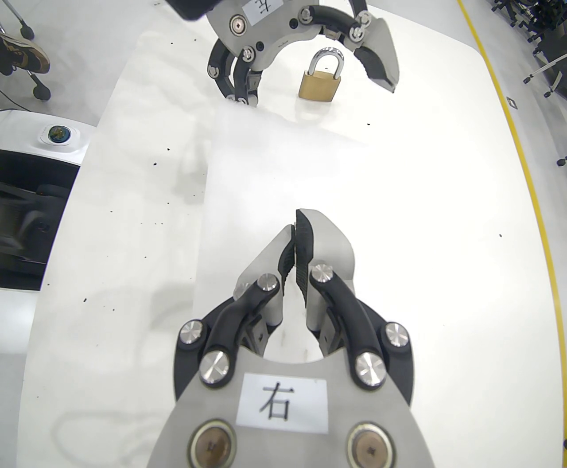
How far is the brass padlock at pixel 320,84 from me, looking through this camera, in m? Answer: Around 0.249 m.
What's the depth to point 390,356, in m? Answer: Around 0.063 m.
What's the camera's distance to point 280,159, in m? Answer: Around 0.233 m.
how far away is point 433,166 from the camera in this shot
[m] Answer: Around 0.283 m.
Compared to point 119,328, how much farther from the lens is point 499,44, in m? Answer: Around 2.084 m.
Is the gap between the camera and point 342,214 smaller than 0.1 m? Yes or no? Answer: No.
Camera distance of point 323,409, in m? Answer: Around 0.051 m.
